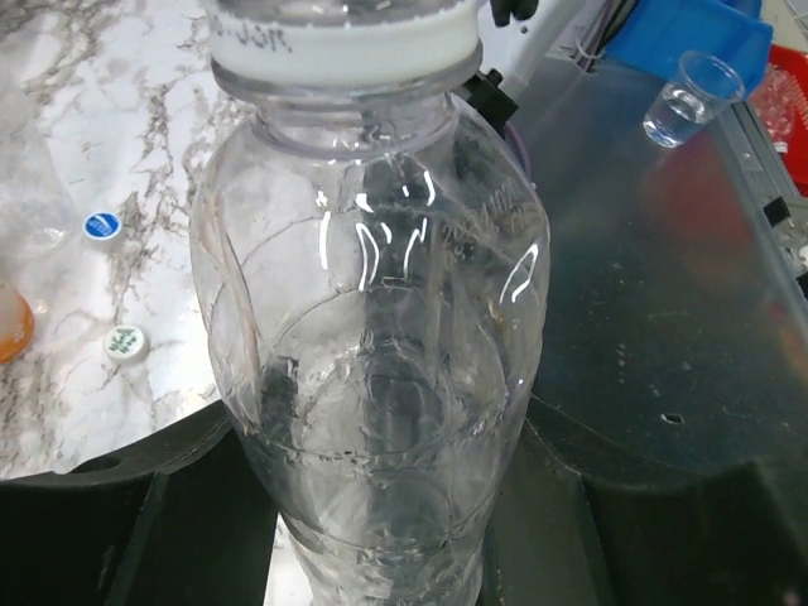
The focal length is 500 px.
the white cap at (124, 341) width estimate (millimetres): 32
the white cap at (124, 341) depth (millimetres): 377
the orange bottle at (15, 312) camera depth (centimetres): 33.5
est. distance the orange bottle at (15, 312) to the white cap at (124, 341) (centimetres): 7.0
